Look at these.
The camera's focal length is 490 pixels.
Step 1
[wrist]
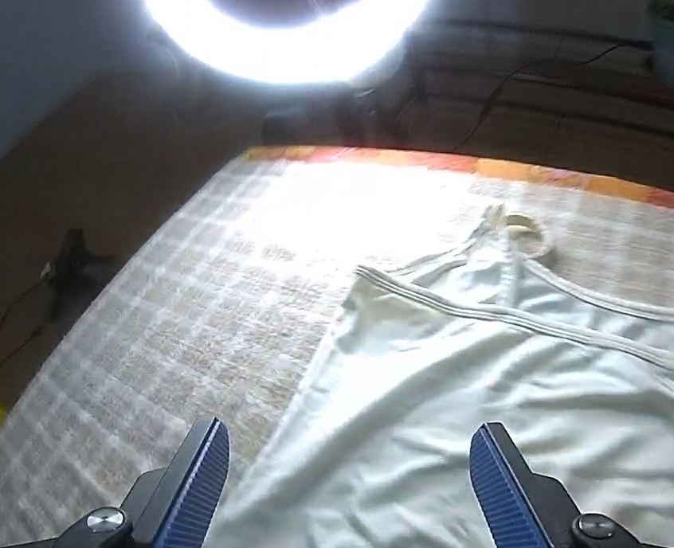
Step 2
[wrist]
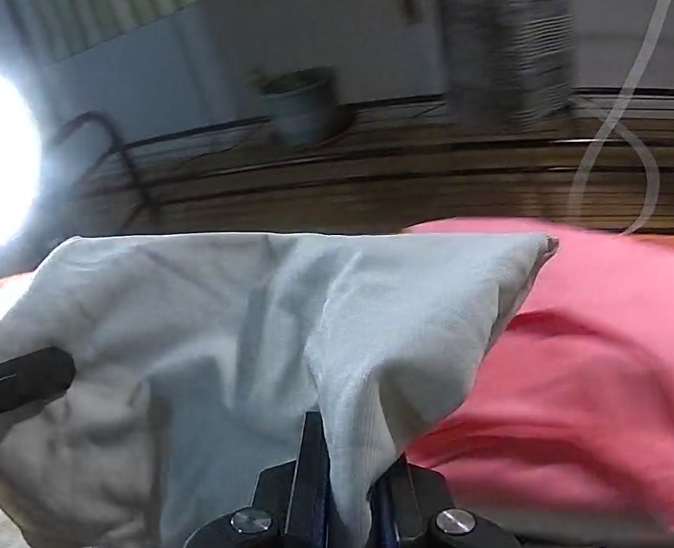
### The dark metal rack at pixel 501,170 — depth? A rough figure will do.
109 cm

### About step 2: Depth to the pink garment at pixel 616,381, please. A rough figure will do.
22 cm

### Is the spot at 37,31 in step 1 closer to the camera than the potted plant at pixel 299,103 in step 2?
No

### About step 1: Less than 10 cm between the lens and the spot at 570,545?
Yes

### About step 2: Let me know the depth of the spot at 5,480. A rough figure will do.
14 cm

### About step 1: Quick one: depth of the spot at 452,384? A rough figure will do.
28 cm

